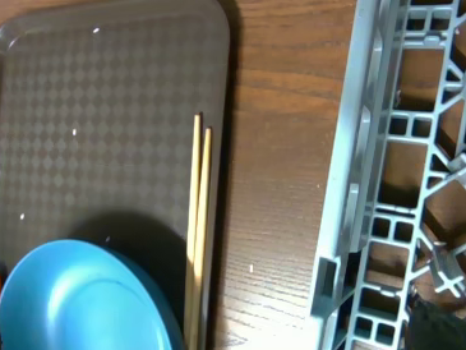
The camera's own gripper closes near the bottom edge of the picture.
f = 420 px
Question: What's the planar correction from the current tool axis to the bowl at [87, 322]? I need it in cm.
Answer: It's 11.6 centimeters to the left and 21.0 centimeters down in the gripper's frame.

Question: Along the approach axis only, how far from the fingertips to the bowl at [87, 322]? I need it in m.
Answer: That'd be 0.233 meters.

